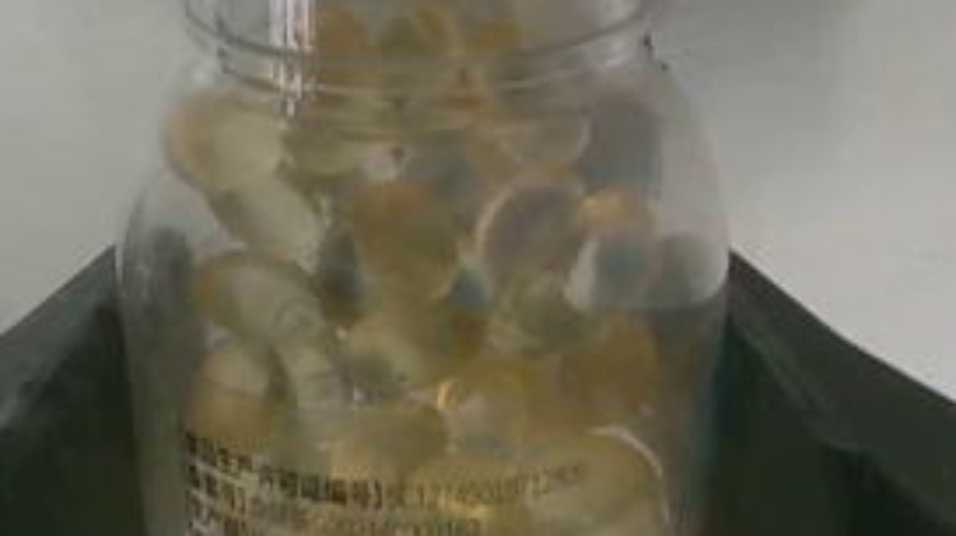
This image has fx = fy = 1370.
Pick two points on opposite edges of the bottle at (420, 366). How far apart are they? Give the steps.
Physical size: about 4.7 cm
Edge pixels: (131, 366), (712, 366)
Size in pixels = 712 - 131 = 581 px
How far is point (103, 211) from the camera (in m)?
0.203
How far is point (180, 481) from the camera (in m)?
0.107
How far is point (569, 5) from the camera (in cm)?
10.1
